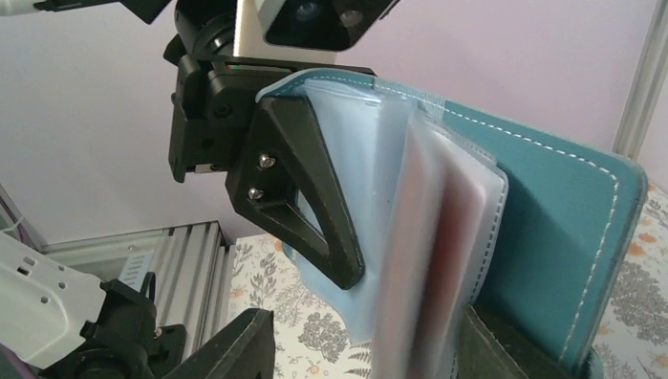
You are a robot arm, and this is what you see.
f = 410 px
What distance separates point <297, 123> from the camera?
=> ~16.6 centimeters
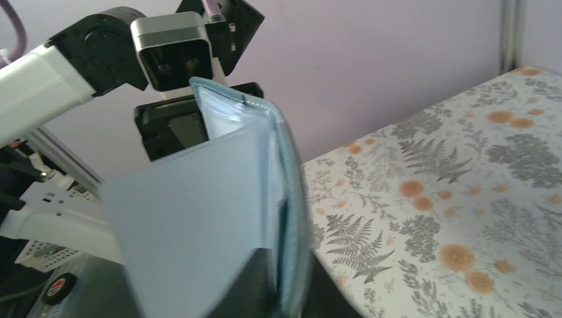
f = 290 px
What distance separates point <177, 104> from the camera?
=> ~20.7 centimeters
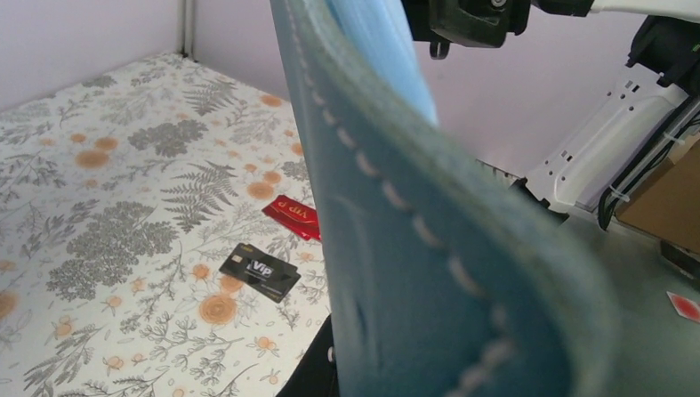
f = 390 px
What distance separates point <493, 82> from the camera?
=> ~77.2 centimeters
